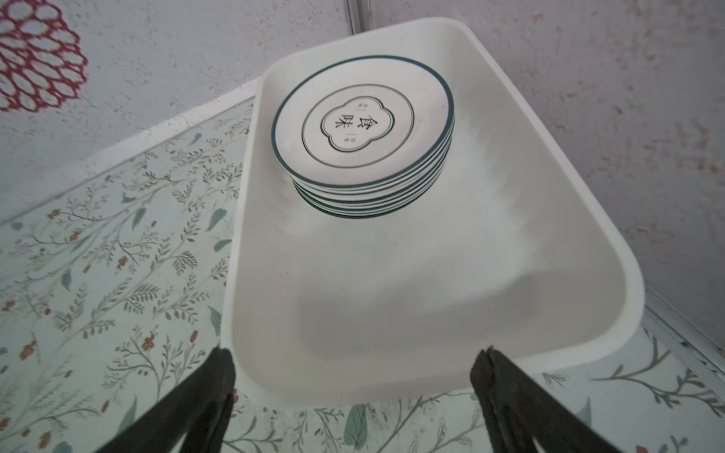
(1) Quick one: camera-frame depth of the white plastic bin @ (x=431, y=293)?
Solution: 22.1 cm.
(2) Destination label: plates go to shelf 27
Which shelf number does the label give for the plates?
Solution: Shelf 27
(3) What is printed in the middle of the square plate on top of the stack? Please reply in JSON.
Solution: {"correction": "The top plate is round, not square.", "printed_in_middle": "dark characters inside a scalloped, flower-like outline"}
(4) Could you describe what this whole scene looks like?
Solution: A white container with rounded corners sits on a pale surface patterned with leafy sprigs, and a stack of round, dark-rimmed plates rests toward its far end. Two dark gripper fingers reach in from the bottom edge, and a bit of red netting shows in the upper left.
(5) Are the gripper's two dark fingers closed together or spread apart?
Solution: They are spread apart, with a wide gap between them.
